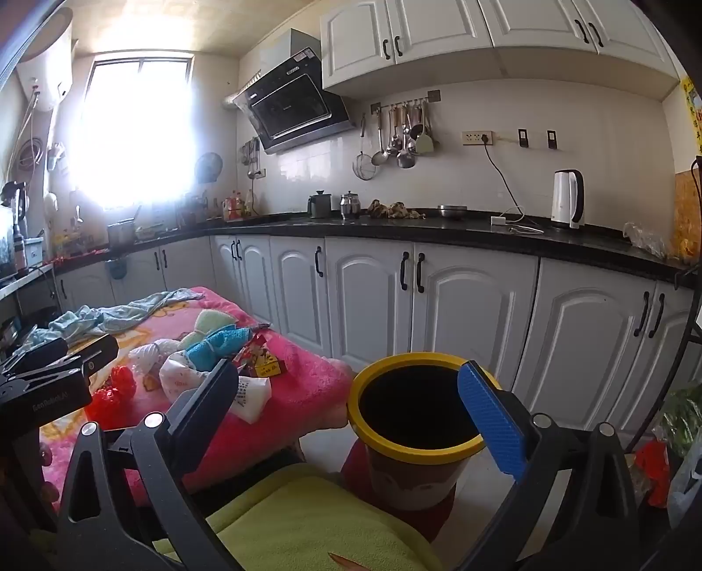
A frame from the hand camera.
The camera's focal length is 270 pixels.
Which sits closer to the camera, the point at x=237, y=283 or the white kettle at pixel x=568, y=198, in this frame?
the white kettle at pixel x=568, y=198

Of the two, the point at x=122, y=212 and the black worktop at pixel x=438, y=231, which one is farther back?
the point at x=122, y=212

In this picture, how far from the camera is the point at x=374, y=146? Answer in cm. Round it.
140 centimetres

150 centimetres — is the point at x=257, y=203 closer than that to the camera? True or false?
false

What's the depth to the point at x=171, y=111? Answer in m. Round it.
1.69 metres

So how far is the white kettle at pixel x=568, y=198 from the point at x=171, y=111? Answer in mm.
2969 millimetres

